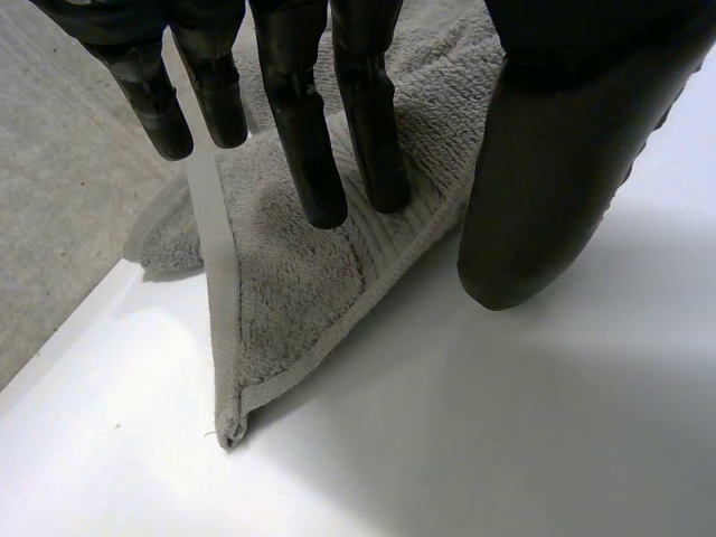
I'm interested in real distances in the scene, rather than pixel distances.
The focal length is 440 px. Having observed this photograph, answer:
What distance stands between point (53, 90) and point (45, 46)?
4.8 centimetres

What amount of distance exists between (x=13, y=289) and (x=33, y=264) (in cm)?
3.2

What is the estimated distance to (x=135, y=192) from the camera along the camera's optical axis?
0.556 metres

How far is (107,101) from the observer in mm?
534

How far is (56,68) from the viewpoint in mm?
500

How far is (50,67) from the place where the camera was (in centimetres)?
49.7

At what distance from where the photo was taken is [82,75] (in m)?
0.517

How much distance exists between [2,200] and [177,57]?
11.00 inches

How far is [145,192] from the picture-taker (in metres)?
0.563

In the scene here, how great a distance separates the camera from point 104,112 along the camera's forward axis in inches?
20.97

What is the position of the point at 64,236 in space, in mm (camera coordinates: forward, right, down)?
(506, -343, -41)

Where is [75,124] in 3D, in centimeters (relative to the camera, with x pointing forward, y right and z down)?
(51.3, -33.4, -17.4)

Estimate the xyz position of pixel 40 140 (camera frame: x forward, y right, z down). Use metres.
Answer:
(0.492, -0.360, -0.149)

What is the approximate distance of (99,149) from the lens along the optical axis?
52.9 cm

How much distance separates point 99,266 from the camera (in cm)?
52.9
